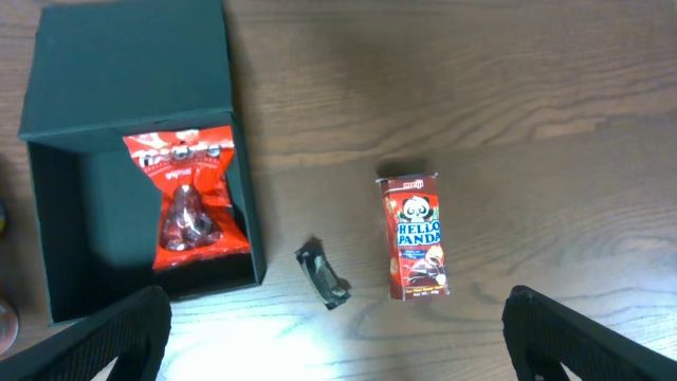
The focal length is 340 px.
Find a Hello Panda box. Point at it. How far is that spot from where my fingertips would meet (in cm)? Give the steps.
Where the fingertips would meet: at (334, 314), depth ≈ 9.5 cm
Hello Panda box: at (407, 191), depth ≈ 39.7 cm
Forward = object depth - fingertip depth = 39.7 - 9.5 = 30.2 cm
Right of the fingertips ≈ 8.4 cm
Down from the fingertips ≈ -3.2 cm
Distance = sqrt(forward^2 + right^2 + down^2) = sqrt(30.2^2 + 8.4^2 + (-3.2)^2) = 31.5 cm
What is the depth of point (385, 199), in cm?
41.3
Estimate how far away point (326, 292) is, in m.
0.412
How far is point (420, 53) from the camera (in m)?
0.464
